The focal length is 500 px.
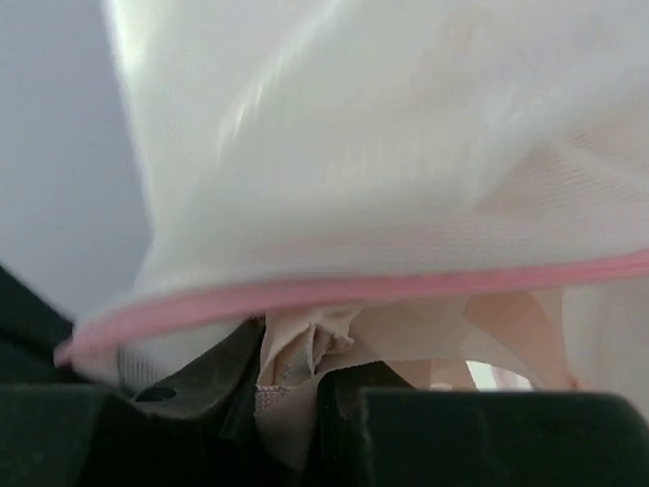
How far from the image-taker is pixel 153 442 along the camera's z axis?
3.5 centimetres

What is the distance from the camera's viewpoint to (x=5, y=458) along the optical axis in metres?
0.031

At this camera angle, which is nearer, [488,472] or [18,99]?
[488,472]

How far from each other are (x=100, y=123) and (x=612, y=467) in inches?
23.02

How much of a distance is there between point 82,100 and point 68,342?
495mm

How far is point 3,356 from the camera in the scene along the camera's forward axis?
0.352 feet

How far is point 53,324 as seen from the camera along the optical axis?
116 millimetres

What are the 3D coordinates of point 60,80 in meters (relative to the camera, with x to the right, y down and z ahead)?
(-0.283, -0.175, 0.525)

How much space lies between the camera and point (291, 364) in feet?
0.319

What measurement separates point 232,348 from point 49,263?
1.666ft

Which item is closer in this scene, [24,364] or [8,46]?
[24,364]

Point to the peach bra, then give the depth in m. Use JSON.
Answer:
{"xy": [321, 347], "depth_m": 0.100}

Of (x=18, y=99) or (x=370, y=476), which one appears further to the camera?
(x=18, y=99)

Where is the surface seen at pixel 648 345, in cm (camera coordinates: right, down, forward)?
(12.6, 4.0, 19.3)

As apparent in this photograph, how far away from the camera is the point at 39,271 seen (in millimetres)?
523

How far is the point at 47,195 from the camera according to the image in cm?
52.3

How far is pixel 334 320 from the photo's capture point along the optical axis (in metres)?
0.104

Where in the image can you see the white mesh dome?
[410, 108]

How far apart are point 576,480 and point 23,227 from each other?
23.33 inches
